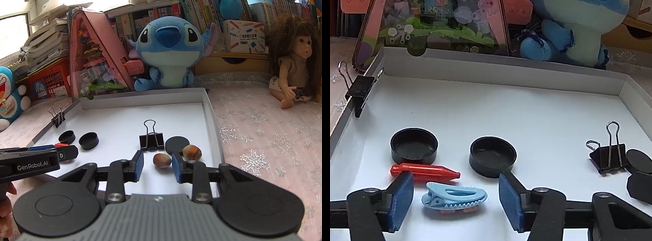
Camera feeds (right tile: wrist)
Figure out the length of the light blue hair clip located at (454,199).
Approx. 3.7 centimeters
Given the white tray located at (497,68) and the light blue hair clip located at (454,199), return the one farther from the camera.
The white tray
Give your best guess for how wide the light blue hair clip located at (454,199) is.
Approx. 1.6 centimeters
